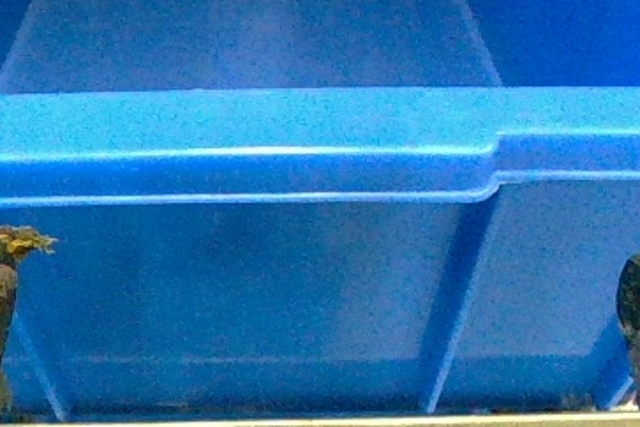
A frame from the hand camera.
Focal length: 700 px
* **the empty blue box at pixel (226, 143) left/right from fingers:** left: 0.015 meters
